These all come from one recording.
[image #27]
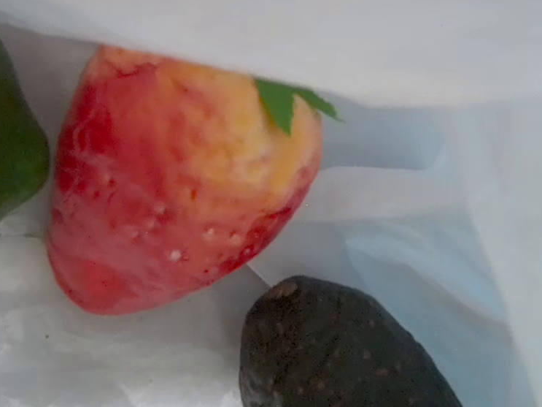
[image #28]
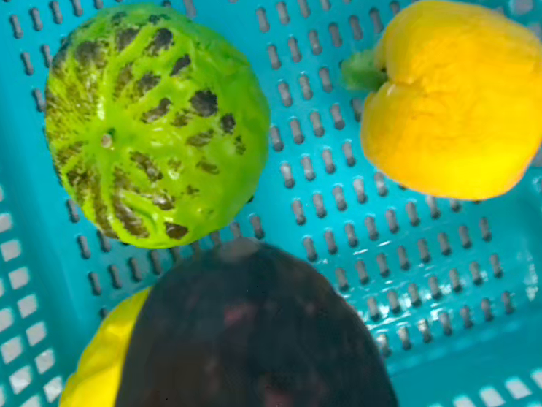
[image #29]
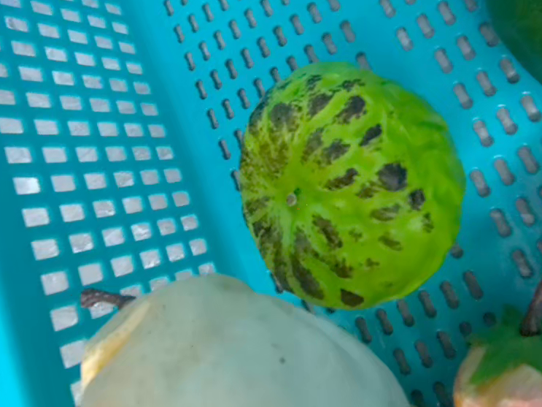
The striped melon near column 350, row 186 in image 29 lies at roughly 131 mm from the camera.
